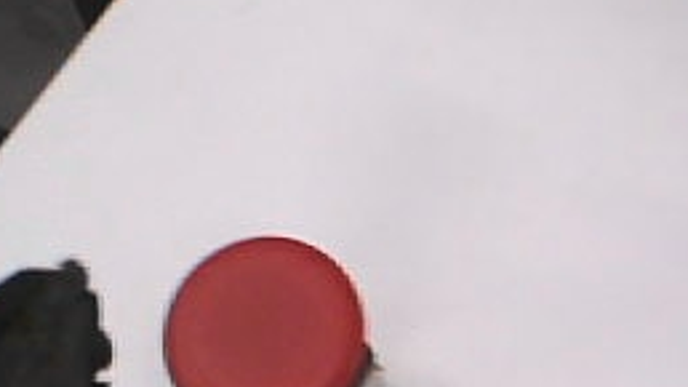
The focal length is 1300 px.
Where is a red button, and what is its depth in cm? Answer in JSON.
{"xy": [265, 345], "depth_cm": 24.7}
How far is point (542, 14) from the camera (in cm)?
37.5
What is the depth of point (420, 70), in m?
0.363
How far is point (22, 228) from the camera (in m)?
0.331
